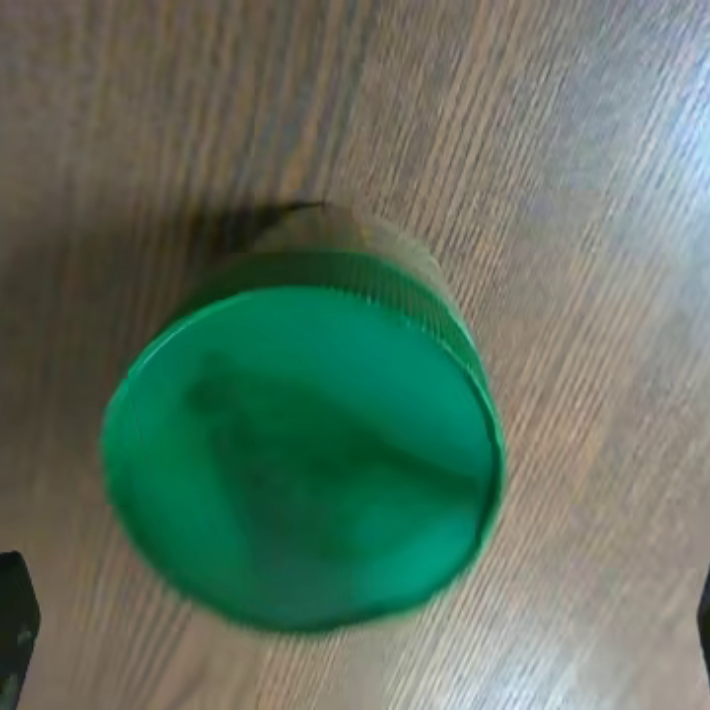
Q: To grab the green-lidded jar, do I steer left or right?
A: left
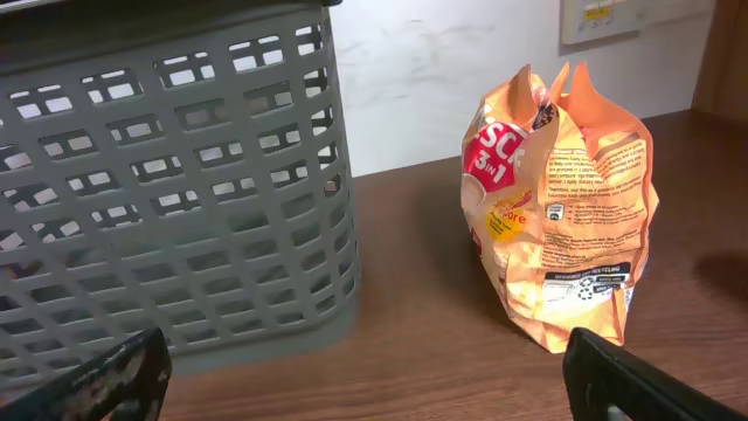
Q: To grab the packet, do I steer left or right?
A: right
